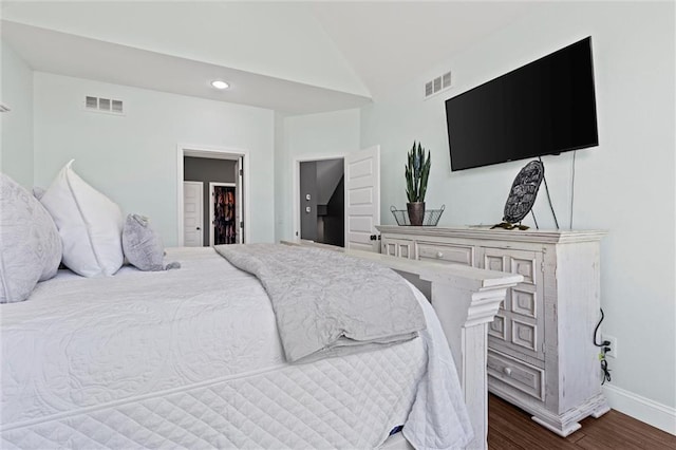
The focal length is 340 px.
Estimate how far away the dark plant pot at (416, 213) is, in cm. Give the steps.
Edges: (415, 201), (415, 226)
True size ≈ 20.9 cm
Size in the image = 226 − 201 = 25 px
Depth = focal length × true size / size in the image = 340 × 20.9 / 25 = 284.2 cm
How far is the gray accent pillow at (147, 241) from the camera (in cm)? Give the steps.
Edges: (127, 215), (167, 270)
True size ≈ 28.6 cm
Size in the image = √((167 − 127)² + (270 − 215)²) = 68 px
Depth = focal length × true size / size in the image = 340 × 28.6 / 68 = 143.0 cm
